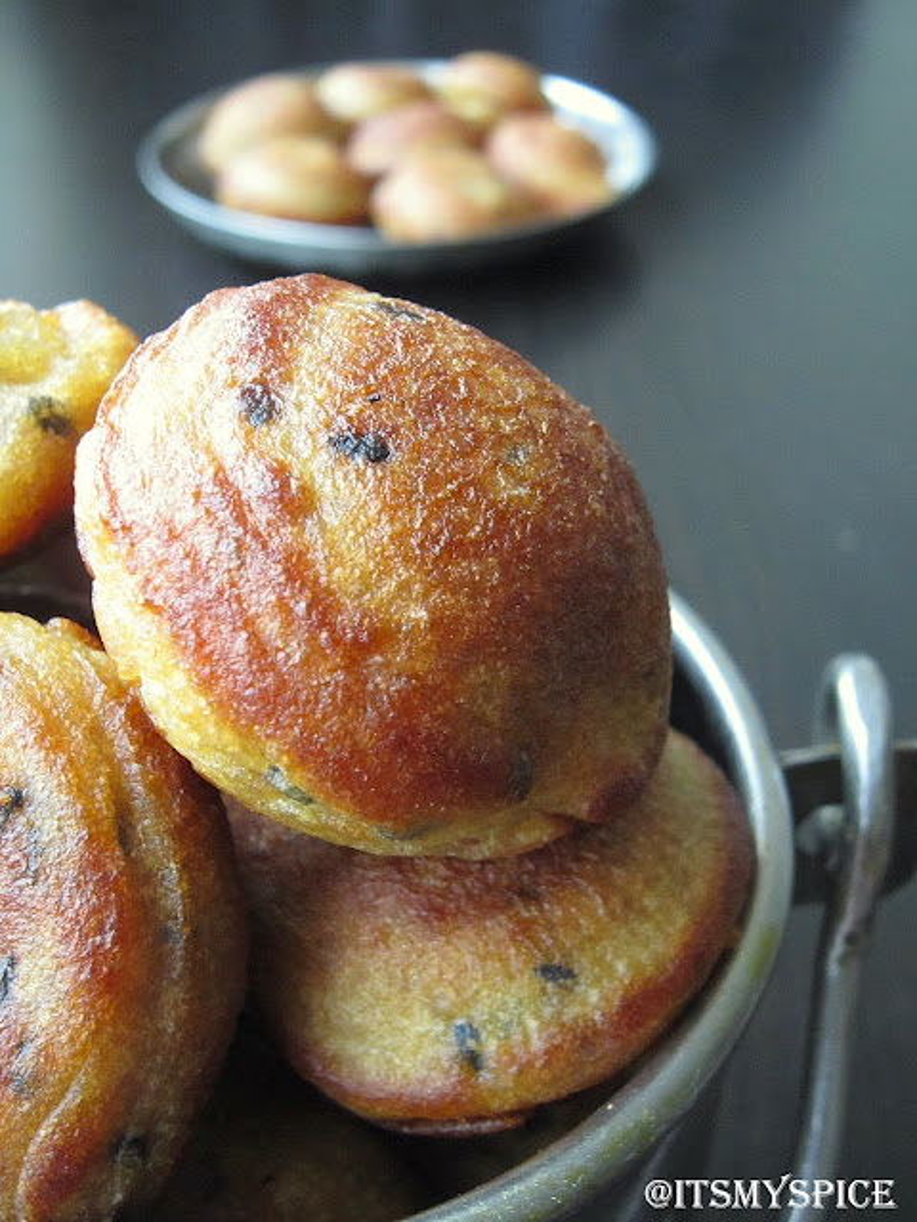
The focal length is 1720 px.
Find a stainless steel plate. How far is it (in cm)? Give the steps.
Location: (363, 243)
Edge pixels: (153, 197), (654, 167)
Apparent span = √((654 - 153)² + (197 - 167)²) = 502 px
True span ≈ 16.2 cm
Distance from the camera = focal length × true span / apparent span = 1720 × 16.2 / 502 = 55.5 cm
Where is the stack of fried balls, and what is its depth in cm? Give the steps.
Location: (404, 147)
Edge pixels: (197, 144), (602, 155)
Apparent span = √((602 - 197)² + (155 - 144)²) = 405 px
True span ≈ 14.2 cm
Distance from the camera = focal length × true span / apparent span = 1720 × 14.2 / 405 = 60.3 cm
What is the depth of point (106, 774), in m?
0.266
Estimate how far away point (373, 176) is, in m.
0.589
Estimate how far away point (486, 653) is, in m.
0.259
